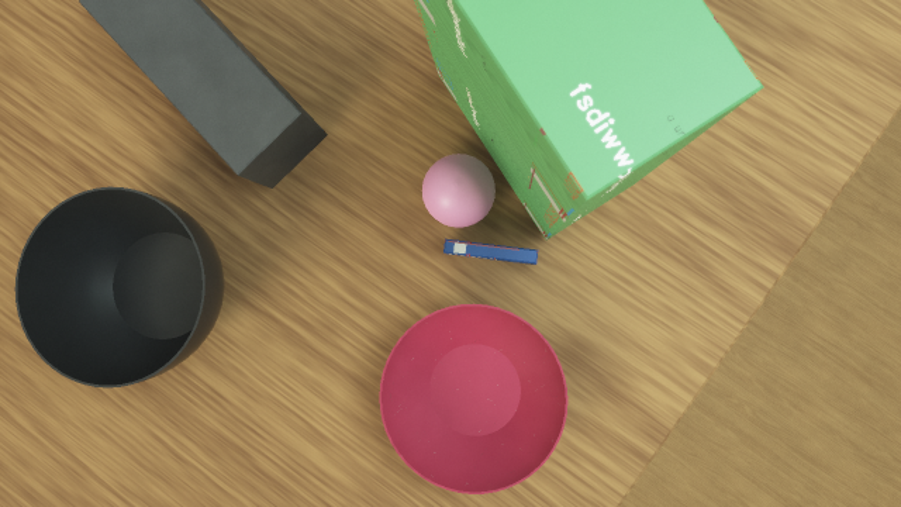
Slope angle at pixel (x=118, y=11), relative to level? 0°
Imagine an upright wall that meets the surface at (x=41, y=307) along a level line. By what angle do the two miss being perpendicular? 84°
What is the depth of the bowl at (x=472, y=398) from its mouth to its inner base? 0.025m
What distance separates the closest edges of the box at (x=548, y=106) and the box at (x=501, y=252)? 0.008m
